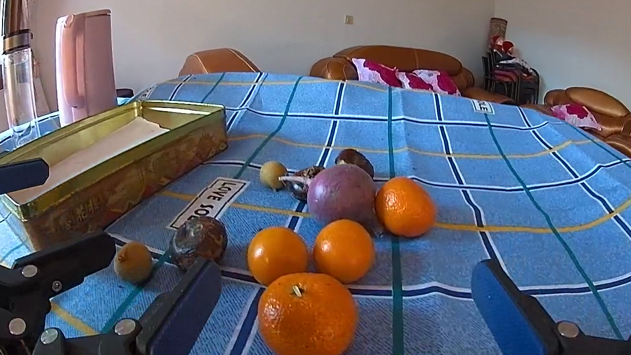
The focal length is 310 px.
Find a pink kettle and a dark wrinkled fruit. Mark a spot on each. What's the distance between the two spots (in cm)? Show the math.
Pink kettle: at (86, 78), depth: about 39.8 cm
Dark wrinkled fruit: at (347, 155), depth: about 30.4 cm
Difference across the image: about 49.4 cm
Depth difference = 39.8 - 30.4 = 9.4 cm
Distance = sqrt(difference across the image^2 + depth difference^2) = sqrt(49.4^2 + 9.4^2) = 50.3 cm
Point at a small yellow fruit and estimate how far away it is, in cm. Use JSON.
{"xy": [134, 261], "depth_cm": 15.3}
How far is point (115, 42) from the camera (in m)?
1.830
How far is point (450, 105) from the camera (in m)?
0.465
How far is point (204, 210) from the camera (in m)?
0.241
